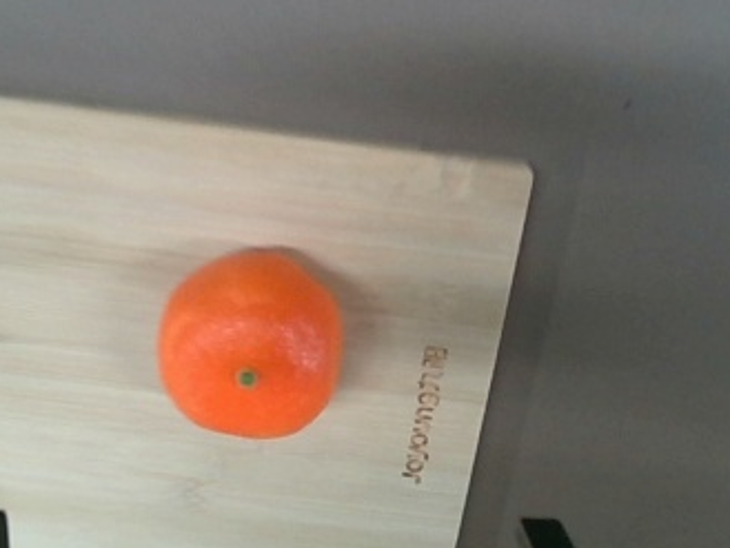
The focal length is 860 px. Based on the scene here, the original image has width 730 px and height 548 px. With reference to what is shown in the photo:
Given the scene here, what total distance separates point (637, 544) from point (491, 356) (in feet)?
0.438

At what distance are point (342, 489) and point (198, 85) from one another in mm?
195

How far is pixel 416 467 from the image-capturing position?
0.401 m

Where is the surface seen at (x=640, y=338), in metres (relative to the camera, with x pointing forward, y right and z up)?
(0.395, 0.123, -0.029)

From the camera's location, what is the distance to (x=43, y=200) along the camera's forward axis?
0.352 m

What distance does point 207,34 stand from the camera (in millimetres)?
344

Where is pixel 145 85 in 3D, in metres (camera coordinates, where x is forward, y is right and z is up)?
(0.350, -0.091, 0.078)

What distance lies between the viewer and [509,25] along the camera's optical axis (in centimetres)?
34.6

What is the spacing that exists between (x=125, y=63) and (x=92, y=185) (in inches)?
2.06

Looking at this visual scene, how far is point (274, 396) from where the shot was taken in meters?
0.325

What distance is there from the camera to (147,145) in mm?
346

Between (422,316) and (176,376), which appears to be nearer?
(176,376)

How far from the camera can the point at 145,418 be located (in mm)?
390

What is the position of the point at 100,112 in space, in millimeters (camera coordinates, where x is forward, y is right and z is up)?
(341, -107, 66)

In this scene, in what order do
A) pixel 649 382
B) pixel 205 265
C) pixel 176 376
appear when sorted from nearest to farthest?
pixel 176 376, pixel 205 265, pixel 649 382

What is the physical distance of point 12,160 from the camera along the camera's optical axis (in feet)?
1.136

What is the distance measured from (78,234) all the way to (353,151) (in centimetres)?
12.2

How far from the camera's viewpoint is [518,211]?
360 millimetres

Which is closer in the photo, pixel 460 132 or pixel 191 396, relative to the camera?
pixel 191 396

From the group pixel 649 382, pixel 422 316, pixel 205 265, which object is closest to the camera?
pixel 205 265

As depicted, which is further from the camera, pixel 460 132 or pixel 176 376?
pixel 460 132

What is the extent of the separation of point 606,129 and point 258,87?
5.75 inches

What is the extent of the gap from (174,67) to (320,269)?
10.4 centimetres
